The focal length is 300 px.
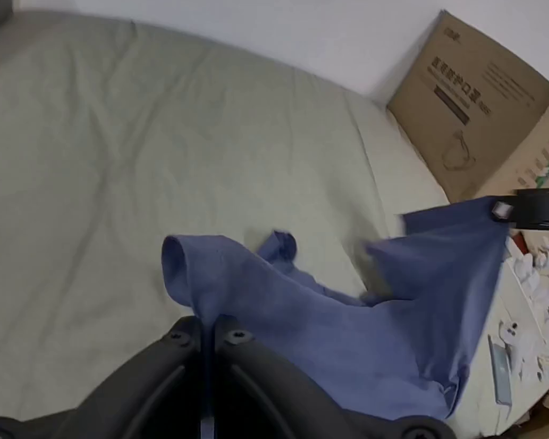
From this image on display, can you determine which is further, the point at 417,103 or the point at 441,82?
the point at 417,103

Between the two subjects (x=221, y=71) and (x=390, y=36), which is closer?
(x=221, y=71)

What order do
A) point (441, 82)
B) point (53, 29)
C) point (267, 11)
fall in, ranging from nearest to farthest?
point (53, 29)
point (267, 11)
point (441, 82)

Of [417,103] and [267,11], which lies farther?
[417,103]

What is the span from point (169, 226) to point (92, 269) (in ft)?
0.387

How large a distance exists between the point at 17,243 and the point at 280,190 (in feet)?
1.338

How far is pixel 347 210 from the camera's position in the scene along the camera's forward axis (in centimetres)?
57.3

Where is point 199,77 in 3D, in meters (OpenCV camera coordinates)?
(-0.173, -0.346, 0.664)

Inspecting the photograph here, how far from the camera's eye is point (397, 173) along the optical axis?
80.2 centimetres

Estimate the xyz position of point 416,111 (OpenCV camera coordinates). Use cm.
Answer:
(57.1, -40.1, 106.8)

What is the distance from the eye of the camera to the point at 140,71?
1.900 ft

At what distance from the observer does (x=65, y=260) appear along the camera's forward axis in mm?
281

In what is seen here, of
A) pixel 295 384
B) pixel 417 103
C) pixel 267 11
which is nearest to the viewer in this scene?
pixel 295 384

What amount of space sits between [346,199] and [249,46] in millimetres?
702

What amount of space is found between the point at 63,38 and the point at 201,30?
0.468 meters

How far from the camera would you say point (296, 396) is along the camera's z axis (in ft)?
0.222

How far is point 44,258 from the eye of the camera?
0.270m

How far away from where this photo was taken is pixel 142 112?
49.3cm

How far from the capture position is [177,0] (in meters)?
0.768

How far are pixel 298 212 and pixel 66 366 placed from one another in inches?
15.80

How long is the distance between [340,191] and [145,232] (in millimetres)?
391

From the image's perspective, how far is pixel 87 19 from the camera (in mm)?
675

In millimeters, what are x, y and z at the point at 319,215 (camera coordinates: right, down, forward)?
(79, -7, 527)
